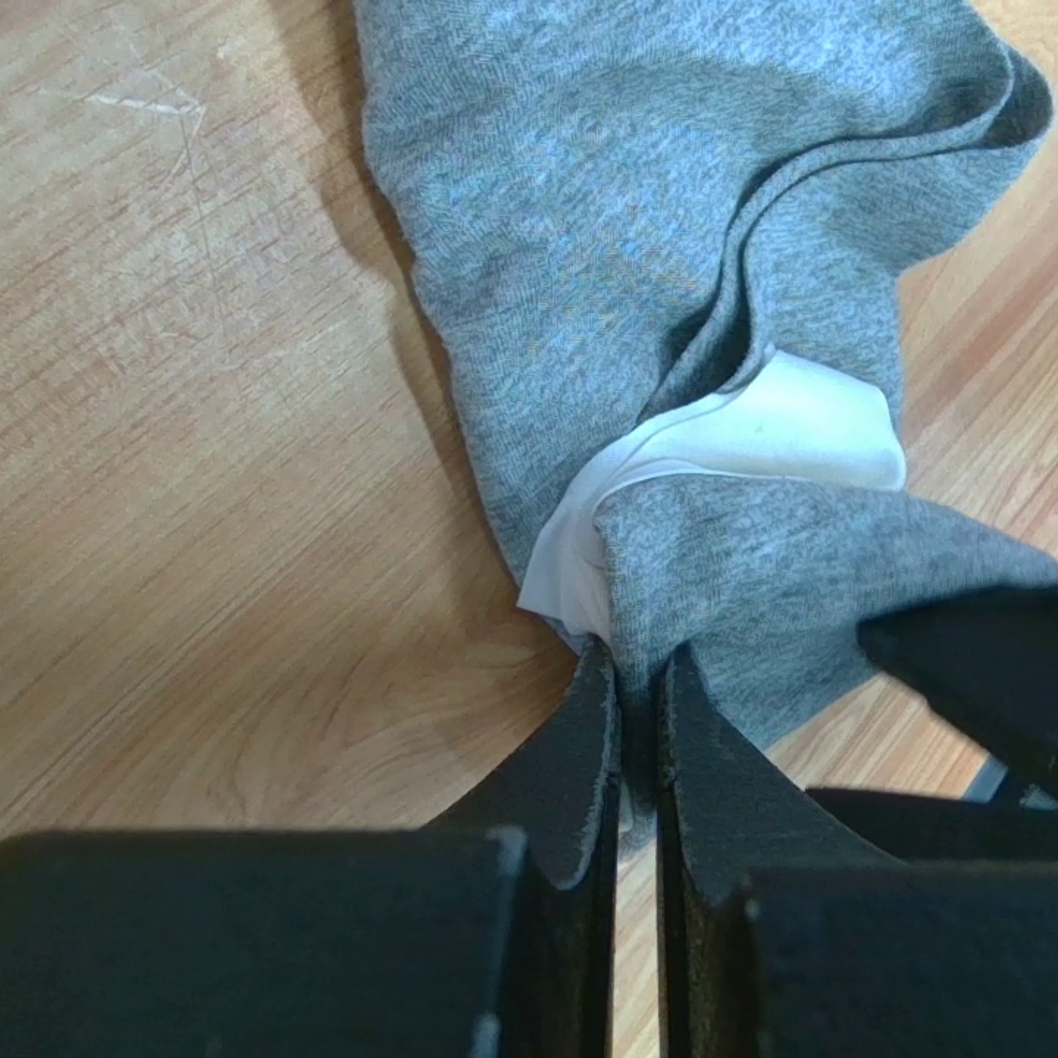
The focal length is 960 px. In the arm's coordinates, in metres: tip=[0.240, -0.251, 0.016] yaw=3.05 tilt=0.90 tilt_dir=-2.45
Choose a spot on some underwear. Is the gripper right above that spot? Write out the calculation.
Underwear: pixel (666, 200)
Going straight down, the gripper lands at: (593, 635)
Offset right in the image ≈ 0.005 m
Offset up in the image ≈ 0.068 m
Image right, in the arm's axes = (cos(yaw), sin(yaw)) = (cos(3.05), sin(3.05)) = (-0.996, 0.091)
Image up, in the arm's axes = (-sin(yaw), cos(yaw)) = (-0.091, -0.996)
Move = offset right × image right + offset up × image up = 0.005 × (-0.996, 0.091) + 0.068 × (-0.091, -0.996) = (-0.011, -0.067) m
Target = tip + move = (0.240, -0.251) + (-0.011, -0.067) = (0.229, -0.318) m
Length of the move = √((-0.011)² + (-0.067)²) = 0.068 m
Lined up (within 0.02 m)? 0.068 ≥ 0.02, so no
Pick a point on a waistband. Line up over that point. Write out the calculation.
Waistband: pixel (788, 420)
Going straight down, the gripper lands at: (593, 635)
Offset right in the image ≈ 0.023 m
Offset up in the image ≈ 0.036 m
Image right, in the arm's axes = (cos(yaw), sin(yaw)) = (cos(3.05), sin(3.05)) = (-0.996, 0.091)
Image up, in the arm's axes = (-sin(yaw), cos(yaw)) = (-0.091, -0.996)
Move = offset right × image right + offset up × image up = 0.023 × (-0.996, 0.091) + 0.036 × (-0.091, -0.996) = (-0.026, -0.034) m
Target = tip + move = (0.240, -0.251) + (-0.026, -0.034) = (0.214, -0.285) m
Length of the move = √((-0.026)² + (-0.034)²) = 0.043 m
Lined up to begin with (within 0.02 m)? 0.043 ≥ 0.02, so no
